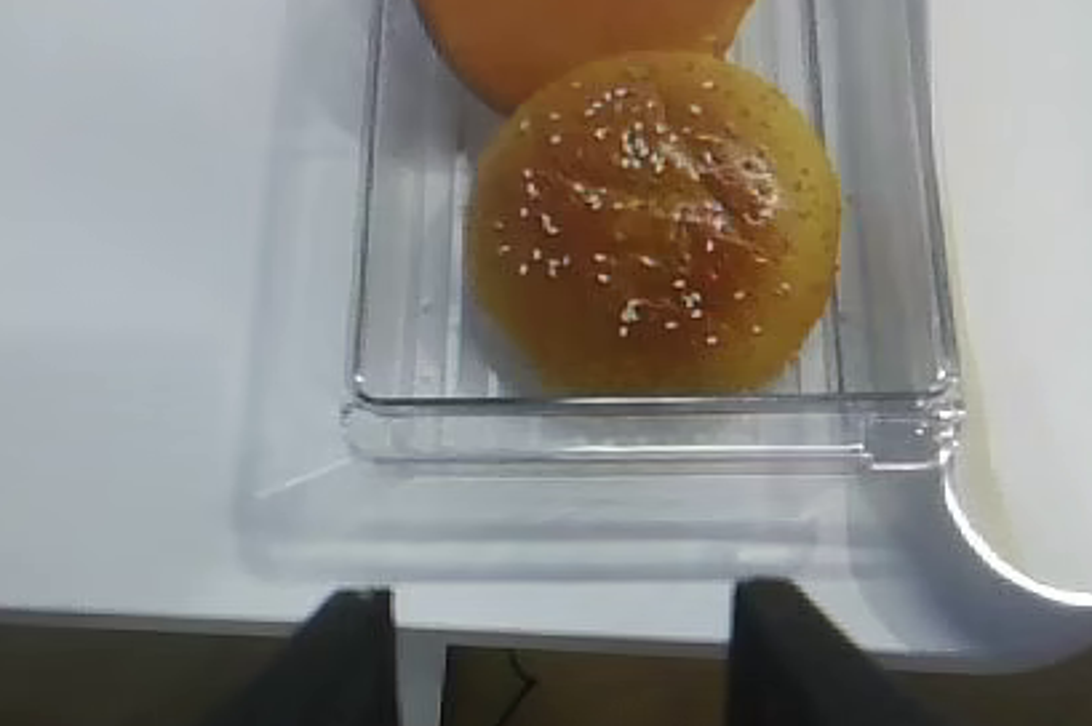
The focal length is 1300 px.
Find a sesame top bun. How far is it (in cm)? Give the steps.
Location: (652, 241)
Edge pixels: (468, 224), (839, 224)
Size in pixels = 839 - 468 = 371 px
Real size: about 9.1 cm
Depth = focal length * real size / size in pixels = 1300 * 9.1 / 371 = 31.9 cm
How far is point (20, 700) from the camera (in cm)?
121.3
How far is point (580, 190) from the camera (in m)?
0.312
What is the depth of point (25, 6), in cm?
40.0
